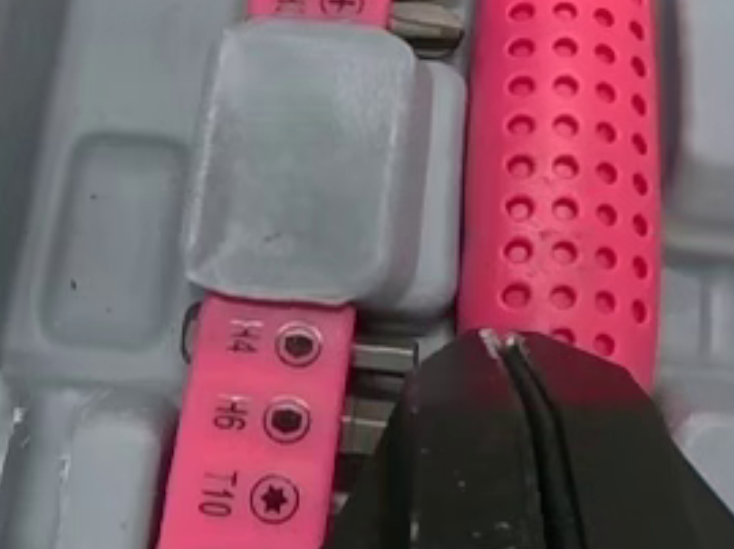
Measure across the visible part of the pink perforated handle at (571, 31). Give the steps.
Actual size ≈ 2.0 cm
Opposite edges: (477, 28), (654, 35)
Size in pixels = √((654 − 477)² + (35 − 28)²) = 177 px
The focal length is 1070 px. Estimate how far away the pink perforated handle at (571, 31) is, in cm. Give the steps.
Depth = focal length × actual size ÷ size in pixels = 1070 × 2.0 ÷ 177 = 12.1 cm
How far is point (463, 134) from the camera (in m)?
0.119
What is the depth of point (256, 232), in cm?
11.2
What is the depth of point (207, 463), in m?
0.107
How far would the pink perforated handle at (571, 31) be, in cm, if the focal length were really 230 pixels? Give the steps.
Depth = focal length × actual size ÷ size in pixels = 230 × 2.0 ÷ 177 = 2.6 cm
